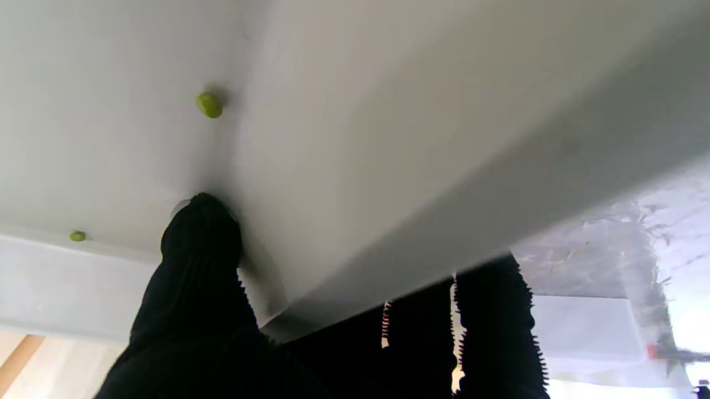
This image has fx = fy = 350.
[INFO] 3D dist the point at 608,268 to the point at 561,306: 4.1 cm
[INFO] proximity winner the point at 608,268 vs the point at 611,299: The point at 608,268
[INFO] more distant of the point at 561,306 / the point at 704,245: The point at 561,306
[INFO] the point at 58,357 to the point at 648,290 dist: 47.2 cm
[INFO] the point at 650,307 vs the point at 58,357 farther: The point at 58,357
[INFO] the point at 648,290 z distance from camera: 17.3 cm
